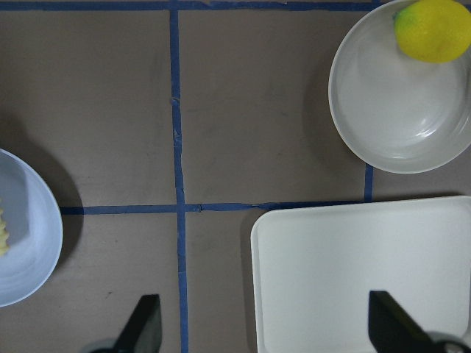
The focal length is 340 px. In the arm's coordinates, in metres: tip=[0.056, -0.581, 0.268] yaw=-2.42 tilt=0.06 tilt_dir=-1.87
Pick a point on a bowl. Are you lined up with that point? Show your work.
Bowl: pixel (32, 213)
Where the gripper would land: (237, 205)
Gap right in the picture ≈ -0.251 m
Gap up in the picture ≈ -0.002 m
Picture right, in the arm's axes = (cos(yaw), sin(yaw)) = (cos(-2.42), sin(-2.42)) = (-0.751, -0.661)
Picture up, in the arm's axes = (-sin(yaw), cos(yaw)) = (0.661, -0.751)
Move = gap right × picture right + gap up × picture up = -0.251 × (-0.751, -0.661) + (-0.002) × (0.661, -0.751) = (0.187, 0.167) m
Goal = tip + move = (0.056, -0.581) + (0.187, 0.167) = (0.243, -0.414) m
Length of the move = √(0.187² + 0.167²) = 0.251 m
Lined up (within 0.02 m)? 0.251 ≥ 0.02, so no
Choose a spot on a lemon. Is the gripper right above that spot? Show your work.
Lemon: pixel (432, 29)
Where the gripper would land: (237, 205)
Gap right in the picture ≈ 0.205 m
Gap up in the picture ≈ 0.189 m
Picture right, in the arm's axes = (cos(yaw), sin(yaw)) = (cos(-2.42), sin(-2.42)) = (-0.751, -0.661)
Picture up, in the arm's axes = (-sin(yaw), cos(yaw)) = (0.661, -0.751)
Move = gap right × picture right + gap up × picture up = 0.205 × (-0.751, -0.661) + 0.189 × (0.661, -0.751) = (-0.029, -0.277) m
Goal = tip + move = (0.056, -0.581) + (-0.029, -0.277) = (0.027, -0.858) m
Length of the move = √((-0.029)² + (-0.277)²) = 0.279 m
Lined up (within 0.02 m)? 0.279 ≥ 0.02, so no
